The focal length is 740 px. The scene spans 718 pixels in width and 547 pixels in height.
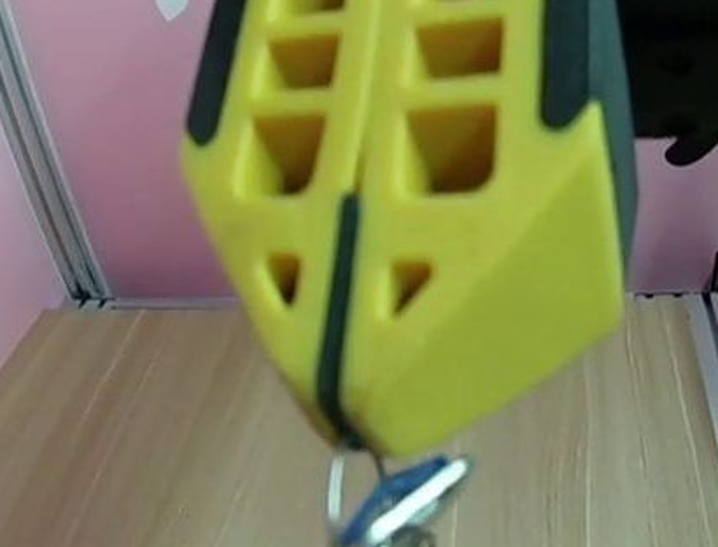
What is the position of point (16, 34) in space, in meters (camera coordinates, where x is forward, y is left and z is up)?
(0.697, 0.370, 0.256)

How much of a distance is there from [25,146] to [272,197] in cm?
78.3

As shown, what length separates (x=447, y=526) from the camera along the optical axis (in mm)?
485

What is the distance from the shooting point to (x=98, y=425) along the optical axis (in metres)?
0.631

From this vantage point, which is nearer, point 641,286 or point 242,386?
point 242,386

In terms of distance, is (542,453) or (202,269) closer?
(542,453)

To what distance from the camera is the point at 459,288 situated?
2.69 inches

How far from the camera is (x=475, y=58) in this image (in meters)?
0.078

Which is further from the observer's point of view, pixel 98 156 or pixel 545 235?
pixel 98 156

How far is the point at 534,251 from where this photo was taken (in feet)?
0.228

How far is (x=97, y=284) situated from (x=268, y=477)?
428mm

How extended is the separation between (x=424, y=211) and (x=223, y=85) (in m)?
0.032

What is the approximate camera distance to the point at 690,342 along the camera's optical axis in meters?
0.585

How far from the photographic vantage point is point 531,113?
6.9 cm

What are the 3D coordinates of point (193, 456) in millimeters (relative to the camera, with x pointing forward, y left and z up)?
(583, 136, -151)

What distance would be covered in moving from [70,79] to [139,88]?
0.085 metres

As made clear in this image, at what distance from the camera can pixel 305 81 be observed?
0.286 feet

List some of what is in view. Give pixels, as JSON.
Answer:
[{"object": "blue-headed key", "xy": [398, 500]}]
